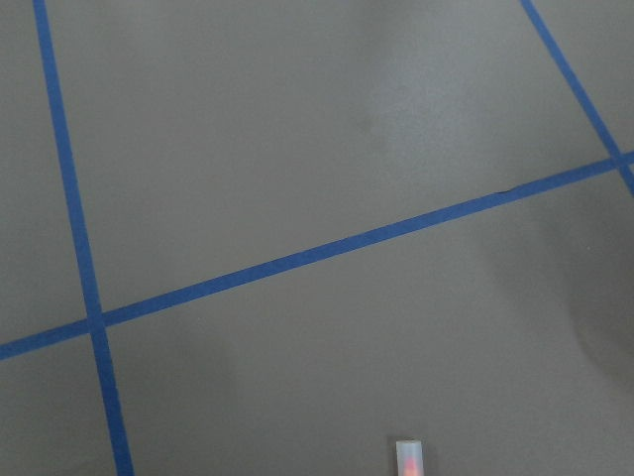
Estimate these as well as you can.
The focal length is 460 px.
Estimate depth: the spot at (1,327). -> 0.308 m
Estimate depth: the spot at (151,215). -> 0.333 m
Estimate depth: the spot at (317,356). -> 0.308 m
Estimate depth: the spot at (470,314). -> 0.319 m
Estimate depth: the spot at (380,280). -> 0.324 m
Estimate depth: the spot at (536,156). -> 0.354 m
